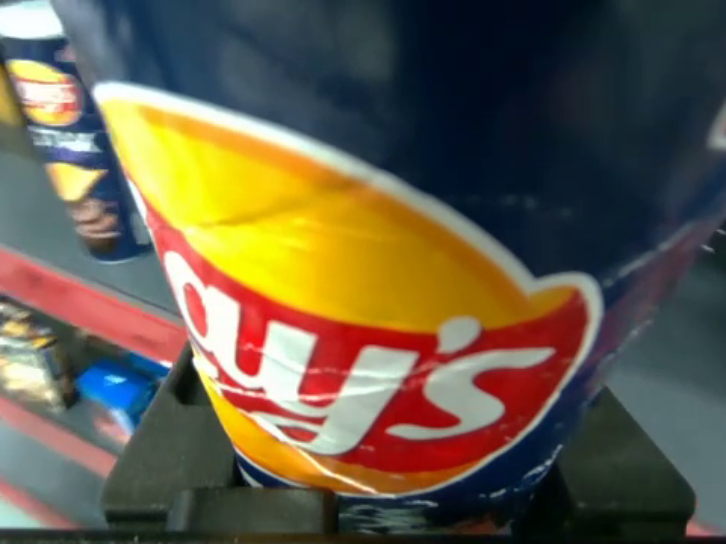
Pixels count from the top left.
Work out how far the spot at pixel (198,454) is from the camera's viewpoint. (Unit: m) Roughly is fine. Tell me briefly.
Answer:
0.08 m or so.
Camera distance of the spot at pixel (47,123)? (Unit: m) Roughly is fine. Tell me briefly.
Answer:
Depth: 0.35 m.
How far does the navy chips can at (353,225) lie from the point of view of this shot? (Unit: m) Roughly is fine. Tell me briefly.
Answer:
Roughly 0.04 m from the viewpoint.
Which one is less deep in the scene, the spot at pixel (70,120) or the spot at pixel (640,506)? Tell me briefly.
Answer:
That would be the spot at pixel (640,506).
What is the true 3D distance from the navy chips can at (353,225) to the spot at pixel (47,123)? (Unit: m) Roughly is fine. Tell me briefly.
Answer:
Close to 0.39 m.
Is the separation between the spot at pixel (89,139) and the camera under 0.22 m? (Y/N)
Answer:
N
